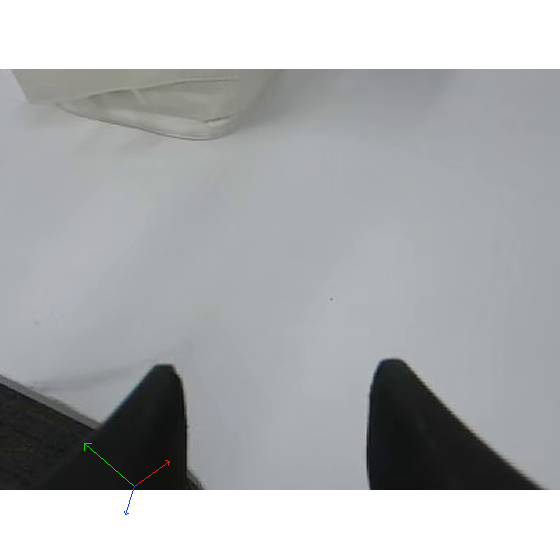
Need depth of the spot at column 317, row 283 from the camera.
39.8 cm
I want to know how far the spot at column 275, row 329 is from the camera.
38.1 cm
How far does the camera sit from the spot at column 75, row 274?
41.7 cm
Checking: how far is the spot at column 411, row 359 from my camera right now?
36.4 cm
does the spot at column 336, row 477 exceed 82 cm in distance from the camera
no
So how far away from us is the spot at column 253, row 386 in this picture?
36.1 cm
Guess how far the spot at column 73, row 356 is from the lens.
38.1 cm
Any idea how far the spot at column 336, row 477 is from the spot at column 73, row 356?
16.4 cm
